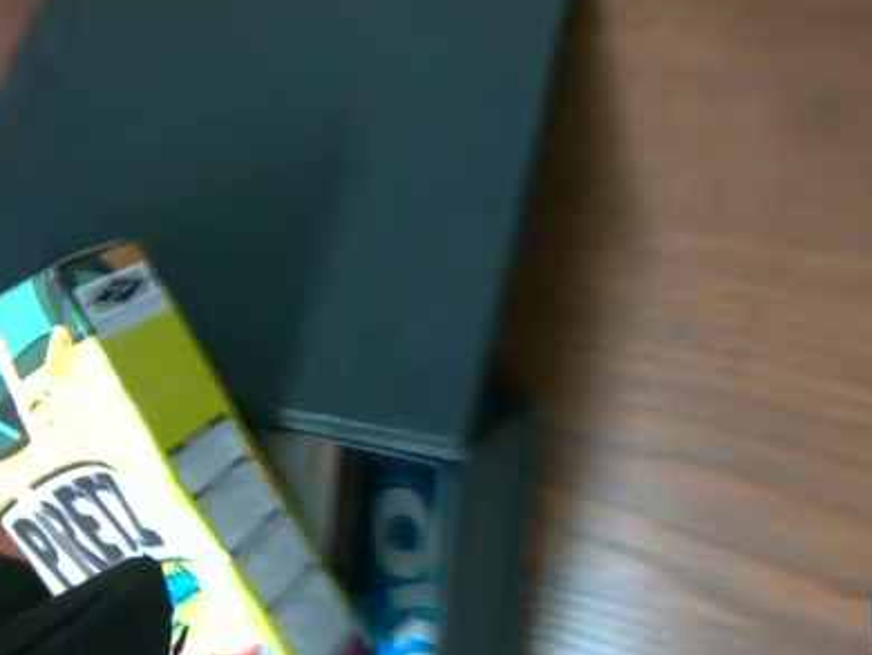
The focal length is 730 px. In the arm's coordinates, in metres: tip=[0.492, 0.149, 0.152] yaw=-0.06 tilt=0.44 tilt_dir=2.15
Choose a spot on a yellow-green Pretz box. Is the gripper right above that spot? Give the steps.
Yellow-green Pretz box: at (63, 385)
Spot straight below the gripper: (638, 414)
Gap right in the image ~ -0.121 m
Gap up in the image ~ 0.019 m
Image right, in the arm's axes = (cos(yaw), sin(yaw)) = (cos(-0.06), sin(-0.06)) = (0.998, -0.060)
Image up, in the arm's axes = (-sin(yaw), cos(yaw)) = (0.060, 0.998)
Move = gap right * image right + gap up * image up = -0.121 * (0.998, -0.060) + 0.019 * (0.060, 0.998) = (-0.120, 0.026) m
Target = tip + move = (0.492, 0.149) + (-0.120, 0.026) = (0.372, 0.175) m
Length of the move = sqrt((-0.120)**2 + 0.026**2) = 0.123 m
Lined up (within 0.02 m)? 0.123 >= 0.02, so no
